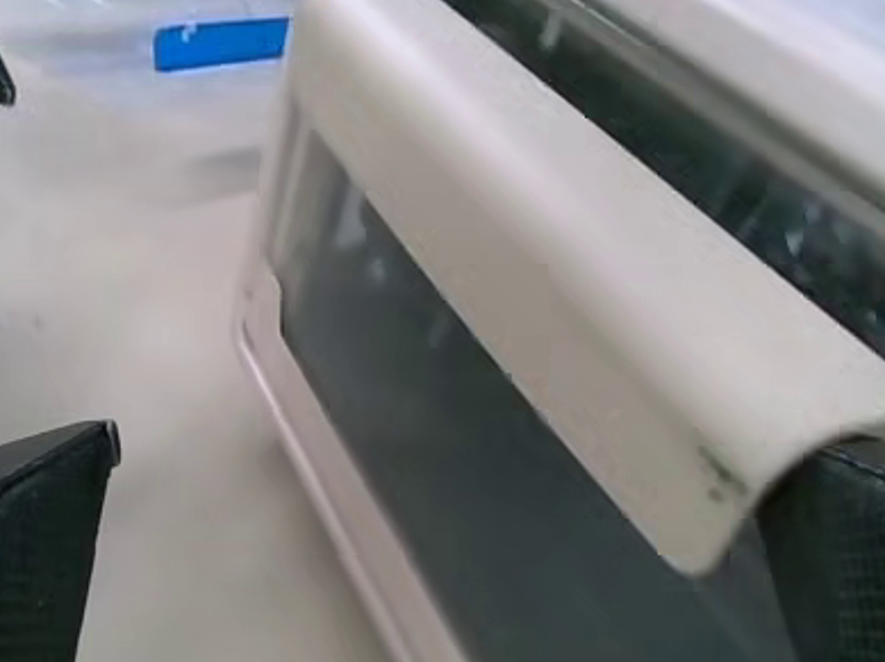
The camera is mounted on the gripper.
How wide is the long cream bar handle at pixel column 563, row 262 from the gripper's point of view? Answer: Something like 33 millimeters.
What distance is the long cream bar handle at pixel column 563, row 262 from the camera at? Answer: Estimated at 109 millimeters.
